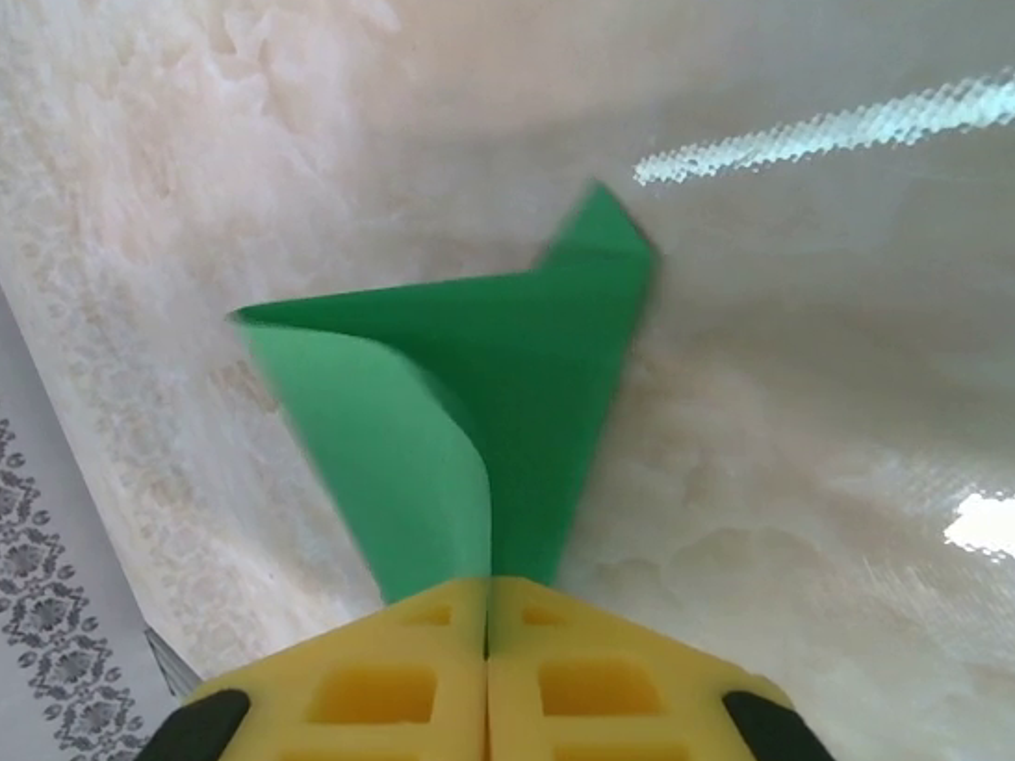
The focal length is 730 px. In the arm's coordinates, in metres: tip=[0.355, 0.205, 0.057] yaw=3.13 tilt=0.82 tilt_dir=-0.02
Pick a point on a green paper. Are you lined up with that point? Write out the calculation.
Green paper: at (446, 403)
Spot straight below the gripper: (698, 461)
Offset right in the picture ≈ -0.027 m
Offset up in the picture ≈ 0.013 m
Picture right, in the arm's axes = (cos(yaw), sin(yaw)) = (cos(3.13), sin(3.13)) = (-1.000, 0.012)
Picture up, in the arm's axes = (-sin(yaw), cos(yaw)) = (-0.012, -1.000)
Move = offset right × picture right + offset up × picture up = -0.027 × (-1.000, 0.012) + 0.013 × (-0.012, -1.000) = (0.027, -0.013) m
New position = tip + move = (0.355, 0.205) + (0.027, -0.013) = (0.382, 0.192) m
Distance to move = √(0.027² + (-0.013)²) = 0.030 m
Lined up (within 0.02 m)? 0.030 ≥ 0.02, so no
